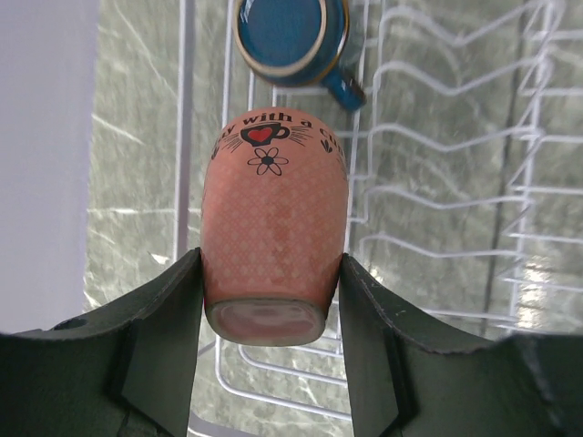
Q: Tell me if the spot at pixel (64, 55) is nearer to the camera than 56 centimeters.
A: yes
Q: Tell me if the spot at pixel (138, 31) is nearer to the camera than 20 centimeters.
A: no
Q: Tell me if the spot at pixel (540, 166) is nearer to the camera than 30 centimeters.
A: yes
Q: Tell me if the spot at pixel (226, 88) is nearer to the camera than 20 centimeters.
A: no
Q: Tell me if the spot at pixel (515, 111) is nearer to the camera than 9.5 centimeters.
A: no
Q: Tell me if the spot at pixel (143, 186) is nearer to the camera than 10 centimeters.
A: no
